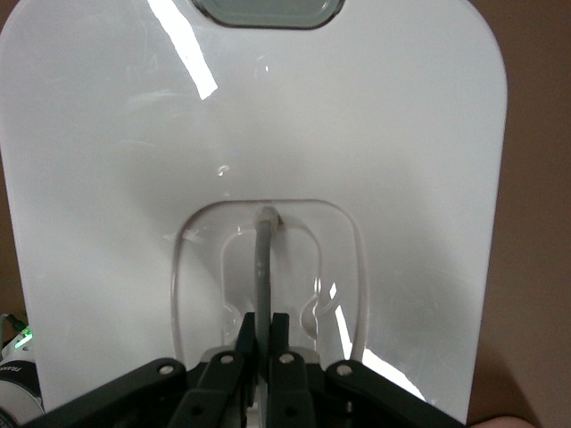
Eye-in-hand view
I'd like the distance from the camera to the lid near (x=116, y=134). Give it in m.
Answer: approximately 0.160 m
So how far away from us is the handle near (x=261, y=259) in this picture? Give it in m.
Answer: approximately 0.150 m
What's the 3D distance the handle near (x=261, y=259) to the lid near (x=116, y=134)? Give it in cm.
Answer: approximately 9.0 cm
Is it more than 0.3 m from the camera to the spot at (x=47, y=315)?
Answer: no
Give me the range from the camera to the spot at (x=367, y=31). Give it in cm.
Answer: approximately 15.5 cm
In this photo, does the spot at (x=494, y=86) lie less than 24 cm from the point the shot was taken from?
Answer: yes
